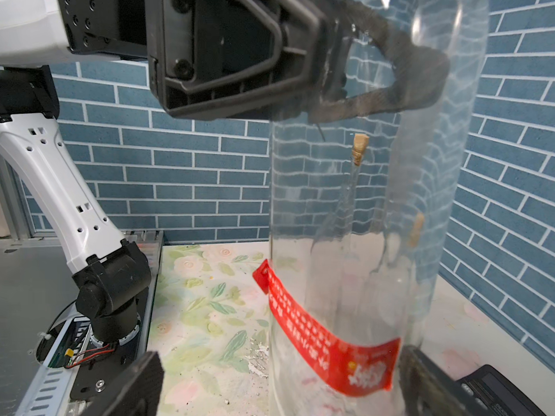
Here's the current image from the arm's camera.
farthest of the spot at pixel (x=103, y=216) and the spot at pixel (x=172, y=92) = spot at pixel (x=103, y=216)
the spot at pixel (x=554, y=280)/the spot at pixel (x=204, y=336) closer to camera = spot at pixel (x=204, y=336)
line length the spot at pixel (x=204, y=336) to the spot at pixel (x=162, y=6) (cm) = 45.5
